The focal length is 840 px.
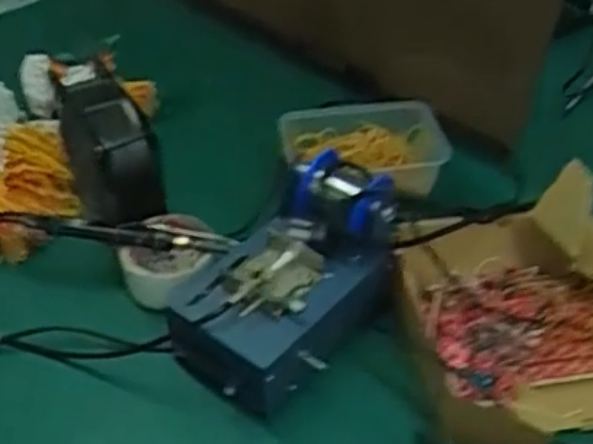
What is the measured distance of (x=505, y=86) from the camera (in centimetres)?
125.0

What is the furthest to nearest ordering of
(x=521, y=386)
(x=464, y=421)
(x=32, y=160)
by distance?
(x=32, y=160) > (x=521, y=386) > (x=464, y=421)

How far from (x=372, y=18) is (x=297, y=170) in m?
0.33

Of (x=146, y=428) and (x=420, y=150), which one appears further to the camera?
(x=420, y=150)

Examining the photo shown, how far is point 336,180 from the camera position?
2.430 ft

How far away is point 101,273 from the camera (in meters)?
0.83

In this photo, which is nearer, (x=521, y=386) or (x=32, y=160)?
(x=521, y=386)

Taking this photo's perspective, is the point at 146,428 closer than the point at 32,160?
Yes

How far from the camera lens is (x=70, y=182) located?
877 mm

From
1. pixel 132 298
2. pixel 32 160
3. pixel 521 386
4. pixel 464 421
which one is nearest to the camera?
pixel 464 421

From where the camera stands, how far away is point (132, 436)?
2.340ft

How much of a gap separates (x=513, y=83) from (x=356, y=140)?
0.44 m

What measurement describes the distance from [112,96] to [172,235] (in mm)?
141

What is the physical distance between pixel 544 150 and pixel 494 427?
14.41 inches

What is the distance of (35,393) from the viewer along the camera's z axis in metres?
0.74

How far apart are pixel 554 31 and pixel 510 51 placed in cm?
6.9

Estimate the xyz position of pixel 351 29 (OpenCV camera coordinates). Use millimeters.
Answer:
(70, -247, 1088)

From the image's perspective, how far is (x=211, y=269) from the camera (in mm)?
763

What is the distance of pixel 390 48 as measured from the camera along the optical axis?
1.12m

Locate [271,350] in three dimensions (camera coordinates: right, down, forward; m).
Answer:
(-0.021, 0.107, 0.699)

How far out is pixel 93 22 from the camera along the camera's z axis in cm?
127.7

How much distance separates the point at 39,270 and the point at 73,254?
4.8 cm

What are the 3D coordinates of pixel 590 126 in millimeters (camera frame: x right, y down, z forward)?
(318, -103, 917)
